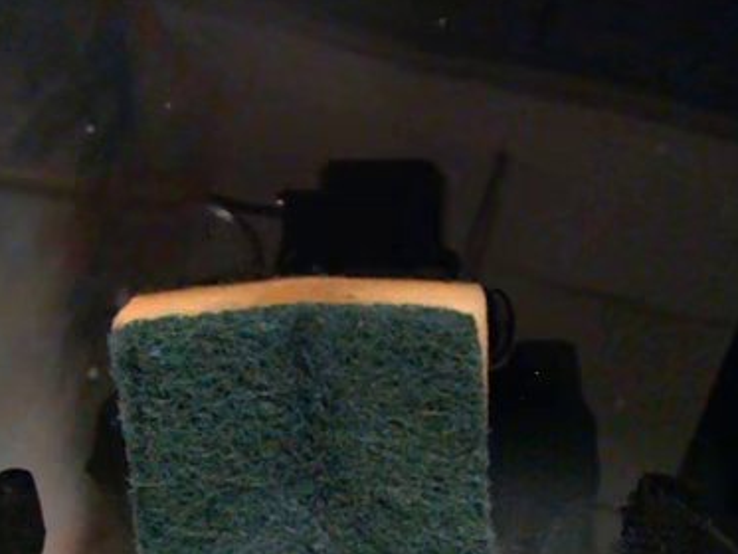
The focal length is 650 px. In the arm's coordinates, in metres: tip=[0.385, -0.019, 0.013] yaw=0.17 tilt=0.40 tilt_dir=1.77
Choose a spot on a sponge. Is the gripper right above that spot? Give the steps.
Sponge: at (305, 440)
Spot straight below the gripper: (327, 510)
Gap right in the picture ~ -0.003 m
Gap up in the picture ~ 0.012 m
Picture right, in the arm's axes = (cos(yaw), sin(yaw)) = (cos(0.17), sin(0.17)) = (0.986, 0.169)
Picture up, in the arm's axes = (-sin(yaw), cos(yaw)) = (-0.169, 0.986)
Move = gap right * picture right + gap up * picture up = -0.003 * (0.986, 0.169) + 0.012 * (-0.169, 0.986) = (-0.005, 0.011) m
Goal = tip + move = (0.385, -0.019) + (-0.005, 0.011) = (0.380, -0.008) m
Length of the move = sqrt((-0.005)**2 + 0.011**2) = 0.012 m
Lined up (within 0.02 m)? 0.012 < 0.02, so yes
